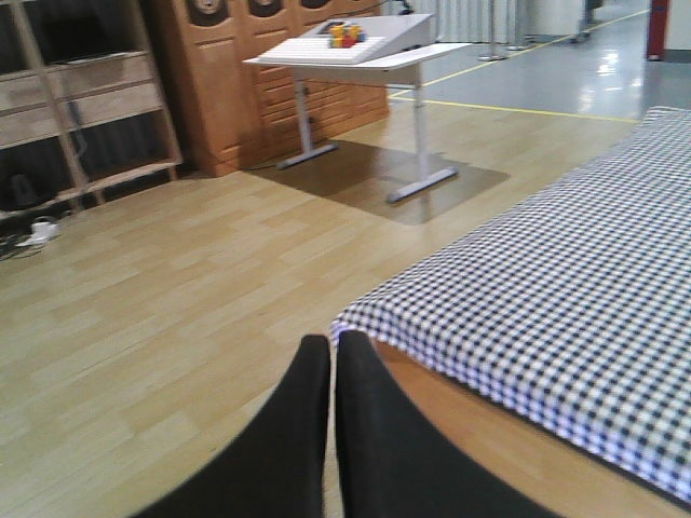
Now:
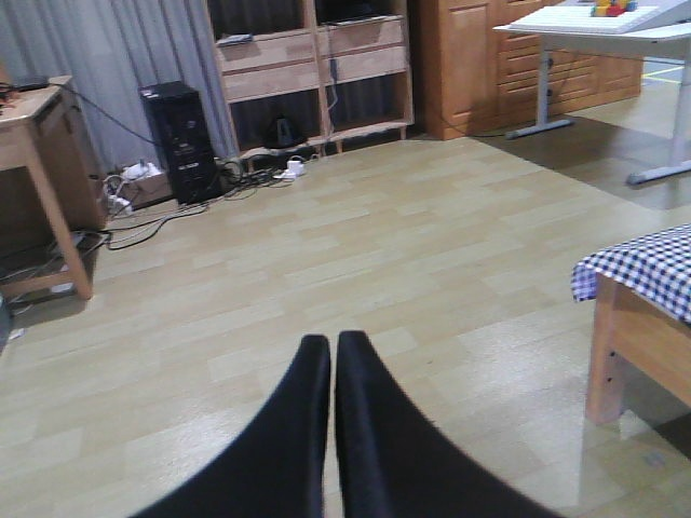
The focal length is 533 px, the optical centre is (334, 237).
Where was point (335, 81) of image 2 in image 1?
[79, 126]
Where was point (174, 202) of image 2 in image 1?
out of view
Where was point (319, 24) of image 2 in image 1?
[46, 64]
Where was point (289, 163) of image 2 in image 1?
[35, 226]
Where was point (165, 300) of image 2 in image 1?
out of view
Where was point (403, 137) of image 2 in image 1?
[173, 178]
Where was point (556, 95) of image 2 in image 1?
[318, 122]
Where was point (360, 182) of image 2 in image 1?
[126, 238]
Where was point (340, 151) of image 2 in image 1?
[102, 202]
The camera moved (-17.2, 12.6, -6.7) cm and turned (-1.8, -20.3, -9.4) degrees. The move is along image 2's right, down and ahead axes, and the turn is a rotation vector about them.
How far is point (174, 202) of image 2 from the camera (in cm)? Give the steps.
In image 1: out of view, so can't triangulate
Depth by eye ≈ 303.7 cm
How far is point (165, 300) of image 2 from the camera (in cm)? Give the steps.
In image 1: out of view, so can't triangulate
Depth by eye ≈ 204.0 cm
